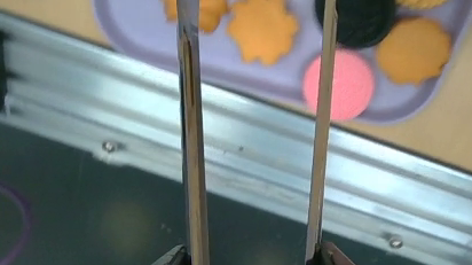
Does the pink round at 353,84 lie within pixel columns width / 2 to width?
Yes
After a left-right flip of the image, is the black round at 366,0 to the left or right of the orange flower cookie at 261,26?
Left
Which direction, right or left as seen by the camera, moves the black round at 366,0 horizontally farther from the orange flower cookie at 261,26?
Right
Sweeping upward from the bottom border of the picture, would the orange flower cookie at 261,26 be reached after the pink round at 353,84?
Yes
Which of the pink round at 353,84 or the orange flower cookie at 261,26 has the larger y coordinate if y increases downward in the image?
The pink round
